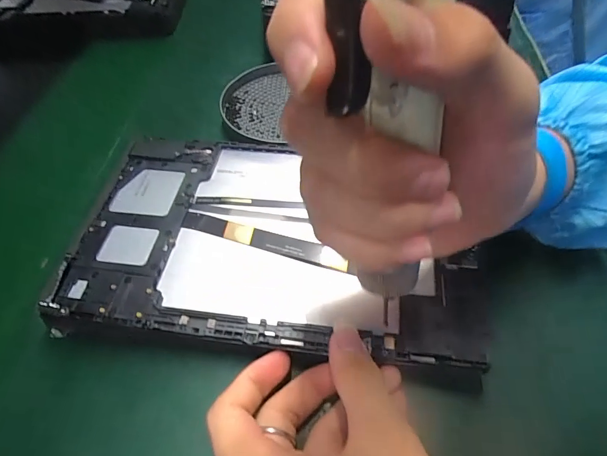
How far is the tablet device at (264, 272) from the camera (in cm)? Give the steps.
Edge pixels: (38, 302), (482, 346)
Physical span ≈ 28.2 cm
Span in the image = √((482 - 38)² + (346 - 302)²) = 446 px
Focal length ≈ 390 px
Distance from the camera = focal length × physical span / span in the image = 390 × 28.2 / 446 = 24.7 cm
